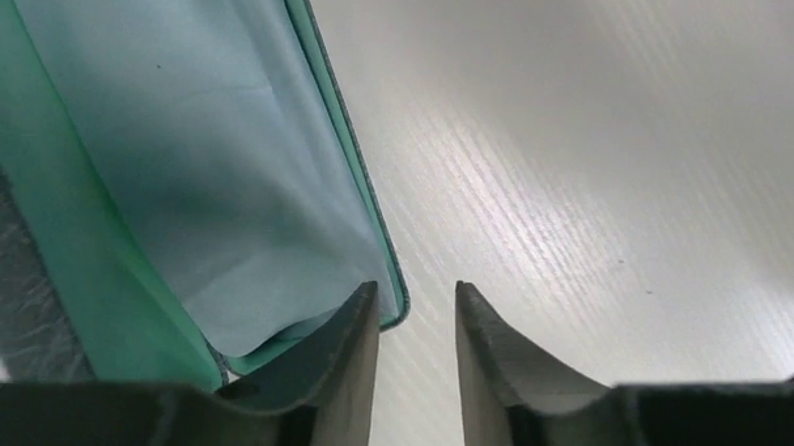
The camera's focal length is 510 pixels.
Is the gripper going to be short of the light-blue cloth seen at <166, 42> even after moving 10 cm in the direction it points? no
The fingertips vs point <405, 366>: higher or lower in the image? higher
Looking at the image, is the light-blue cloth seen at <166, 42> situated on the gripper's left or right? left
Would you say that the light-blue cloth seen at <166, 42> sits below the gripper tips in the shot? no
